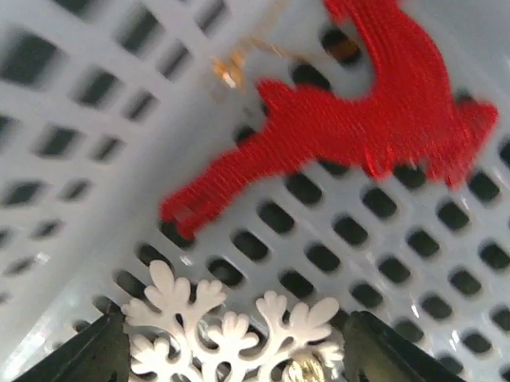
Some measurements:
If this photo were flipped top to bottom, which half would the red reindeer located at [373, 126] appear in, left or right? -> Right
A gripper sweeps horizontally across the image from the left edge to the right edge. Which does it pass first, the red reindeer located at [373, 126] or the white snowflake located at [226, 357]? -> The white snowflake
